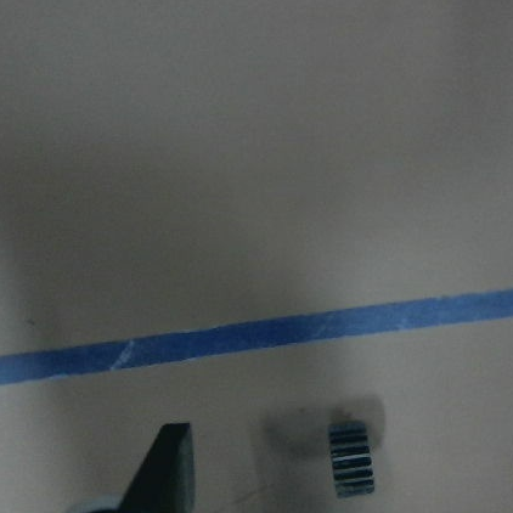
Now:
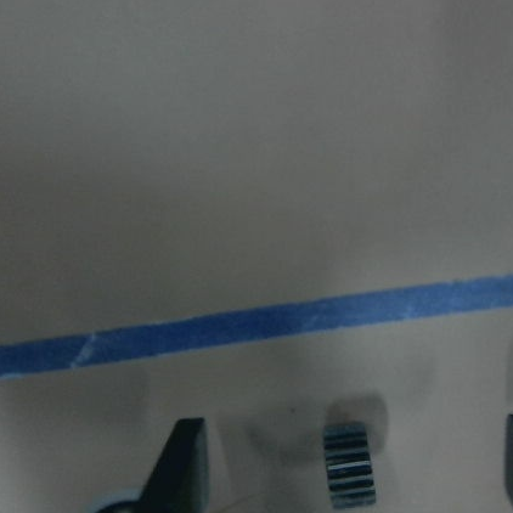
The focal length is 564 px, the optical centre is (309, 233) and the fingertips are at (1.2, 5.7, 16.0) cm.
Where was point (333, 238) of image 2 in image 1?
[339, 260]
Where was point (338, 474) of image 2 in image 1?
[341, 465]
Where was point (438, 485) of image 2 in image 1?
[429, 478]
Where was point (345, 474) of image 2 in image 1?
[348, 465]
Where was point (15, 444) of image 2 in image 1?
[58, 438]
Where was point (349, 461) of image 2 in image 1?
[351, 453]
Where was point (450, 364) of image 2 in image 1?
[439, 369]
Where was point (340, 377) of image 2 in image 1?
[344, 381]
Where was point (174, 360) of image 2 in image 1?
[200, 364]
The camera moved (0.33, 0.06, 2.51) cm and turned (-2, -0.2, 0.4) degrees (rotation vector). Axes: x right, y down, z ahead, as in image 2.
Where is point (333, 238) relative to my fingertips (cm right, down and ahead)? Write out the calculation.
Same point in image 1: (339, 260)
Lens distortion: small
Without the rotation = (339, 260) rotated by (2, 0.2, -0.4) degrees = (341, 240)
Shift in x = 341 - 333 = 8 px, too small to triangulate
Depth ≈ 14.4 cm
Right of the camera = (x - centre x) * depth / focal length = (333 - 309) * 14.4 / 564 = 0.6 cm
Down from the camera = (y - centre y) * depth / focal length = (238 - 233) * 14.4 / 564 = 0.1 cm
Offset = (right, down, depth) - fingertips = (0.6, 0.1, 14.4) - (1.2, 5.7, 16.0) = (-0.6, -5.6, -1.6) cm
Is that point where the fingertips would close? no
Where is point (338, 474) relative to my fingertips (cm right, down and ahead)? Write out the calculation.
Same point in image 1: (341, 465)
Lens distortion: small
Without the rotation = (341, 465) rotated by (2, 0.2, -0.4) degrees = (344, 442)
Shift in y = 442 - 474 = -32 px
Pixels from centre = 442 - 233 = 209 px
Depth = (focal length * move down - pixels from centre * move ahead) / shift = (564 * 0.06 - 209 * 2.51) / (-32) = (33.84 - 524.59) / (-32) = -490.75 / (-32) = 15.3 cm
Right of the camera = (x - centre x) * depth / focal length = (338 - 309) * 15.3 / 564 = 0.8 cm
Down from the camera = (y - centre y) * depth / focal length = (474 - 233) * 15.3 / 564 = 6.5 cm
Offset = (right, down, depth) - fingertips = (0.8, 6.5, 15.3) - (1.2, 5.7, 16.0) = (-0.4, 0.8, -0.7) cm
Is that point where the fingertips would close? yes
